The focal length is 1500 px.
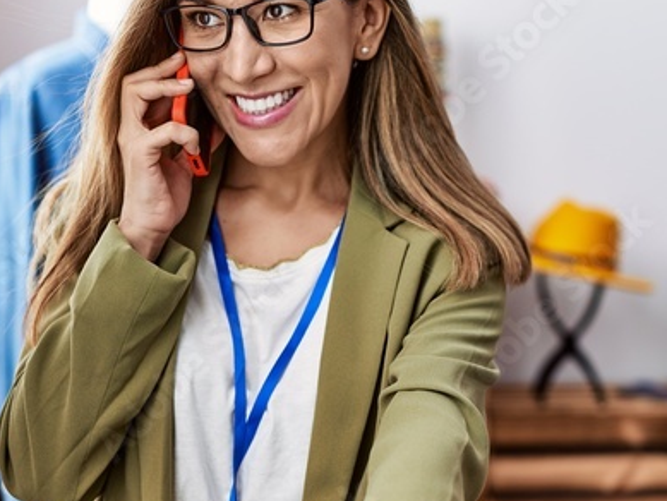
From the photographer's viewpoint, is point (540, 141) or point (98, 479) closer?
point (98, 479)

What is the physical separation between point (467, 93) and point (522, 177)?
239mm

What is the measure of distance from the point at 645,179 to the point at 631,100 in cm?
19

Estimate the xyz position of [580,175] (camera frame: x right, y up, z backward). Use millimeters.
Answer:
(589, 177, -3583)

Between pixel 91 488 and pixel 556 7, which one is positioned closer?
pixel 91 488

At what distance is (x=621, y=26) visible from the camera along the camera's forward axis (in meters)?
3.55

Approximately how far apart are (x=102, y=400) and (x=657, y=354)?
7.88ft

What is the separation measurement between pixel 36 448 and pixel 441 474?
0.43 metres

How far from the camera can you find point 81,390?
4.82 feet

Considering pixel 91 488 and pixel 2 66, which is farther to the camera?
pixel 2 66

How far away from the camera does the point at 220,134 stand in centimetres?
163

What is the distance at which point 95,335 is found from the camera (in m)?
1.47

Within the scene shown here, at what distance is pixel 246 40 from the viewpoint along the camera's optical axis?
1508 mm

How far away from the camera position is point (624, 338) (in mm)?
3635

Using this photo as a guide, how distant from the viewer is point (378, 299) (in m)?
1.53

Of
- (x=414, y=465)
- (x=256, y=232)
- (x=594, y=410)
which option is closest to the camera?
(x=414, y=465)

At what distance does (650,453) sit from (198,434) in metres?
2.01

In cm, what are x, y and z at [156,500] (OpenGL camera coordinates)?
(-18, -25, -149)

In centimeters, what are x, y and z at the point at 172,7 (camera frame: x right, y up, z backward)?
(-16, 25, -155)

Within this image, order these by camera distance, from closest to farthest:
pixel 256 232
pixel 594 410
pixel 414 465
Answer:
pixel 414 465, pixel 256 232, pixel 594 410

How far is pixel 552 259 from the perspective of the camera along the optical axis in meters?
3.33

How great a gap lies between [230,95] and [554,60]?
211 centimetres

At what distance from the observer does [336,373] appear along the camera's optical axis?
1.51 m
